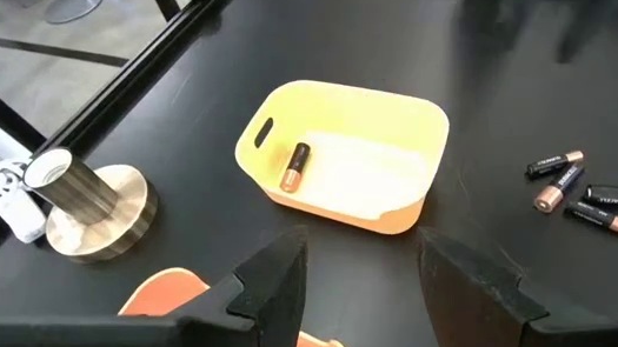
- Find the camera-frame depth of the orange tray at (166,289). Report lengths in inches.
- The orange tray at (166,289) sits about 10.6 inches away.
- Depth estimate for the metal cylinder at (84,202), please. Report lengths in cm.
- Roughly 34.8 centimetres from the viewpoint.
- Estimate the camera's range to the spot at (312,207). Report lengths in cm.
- Roughly 32.1 centimetres from the viewpoint.
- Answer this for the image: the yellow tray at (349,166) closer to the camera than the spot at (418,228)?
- no
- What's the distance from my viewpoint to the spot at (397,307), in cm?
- It's about 28.2 centimetres away.
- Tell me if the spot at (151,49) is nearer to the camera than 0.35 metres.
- no
